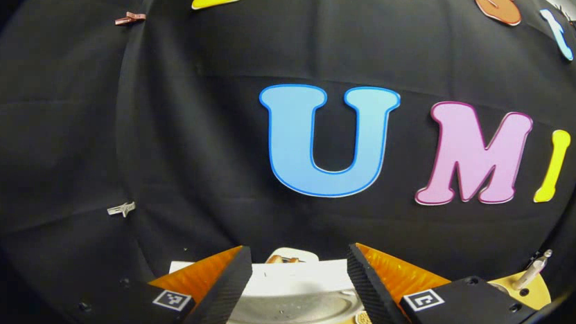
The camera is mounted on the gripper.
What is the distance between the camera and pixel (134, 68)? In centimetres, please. 50.8 centimetres
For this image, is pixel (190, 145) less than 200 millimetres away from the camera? No
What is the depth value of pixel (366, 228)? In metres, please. 0.533 metres
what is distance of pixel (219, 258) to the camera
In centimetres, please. 12.5 centimetres
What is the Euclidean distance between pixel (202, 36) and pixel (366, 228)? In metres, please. 0.753 metres
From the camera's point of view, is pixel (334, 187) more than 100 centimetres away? No
